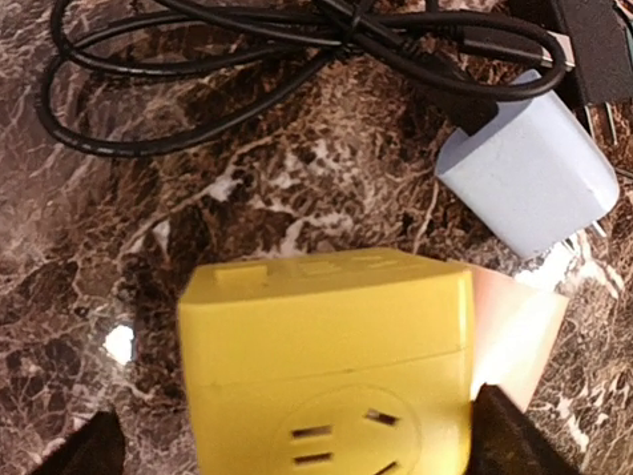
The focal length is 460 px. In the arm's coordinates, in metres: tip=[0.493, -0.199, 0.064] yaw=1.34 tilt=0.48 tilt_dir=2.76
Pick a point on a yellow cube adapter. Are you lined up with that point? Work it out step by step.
Yellow cube adapter: pixel (329, 363)
Spot straight below the gripper: (271, 435)
Gap right in the picture ~ 0.009 m
Gap up in the picture ~ 0.022 m
Picture right, in the arm's axes = (cos(yaw), sin(yaw)) = (cos(1.34), sin(1.34)) = (0.229, 0.973)
Picture up, in the arm's axes = (-sin(yaw), cos(yaw)) = (-0.973, 0.229)
Move = gap right * picture right + gap up * picture up = 0.009 * (0.229, 0.973) + 0.022 * (-0.973, 0.229) = (-0.019, 0.014) m
Target = tip + move = (0.493, -0.199) + (-0.019, 0.014) = (0.474, -0.185) m
Distance to move = sqrt((-0.019)**2 + 0.014**2) = 0.024 m
Lined up (within 0.02 m)? 0.024 >= 0.02, so no
